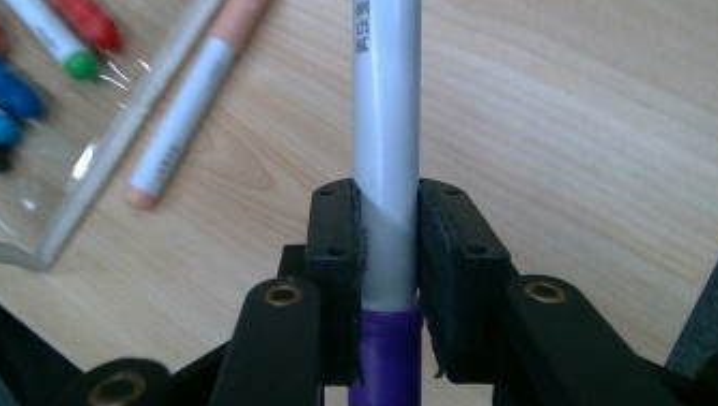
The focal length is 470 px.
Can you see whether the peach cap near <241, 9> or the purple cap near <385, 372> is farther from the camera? the peach cap
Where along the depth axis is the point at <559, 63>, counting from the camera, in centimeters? 21.9 centimeters
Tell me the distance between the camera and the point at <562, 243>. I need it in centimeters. 20.6 centimeters
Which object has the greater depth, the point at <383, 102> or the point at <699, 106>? the point at <699, 106>
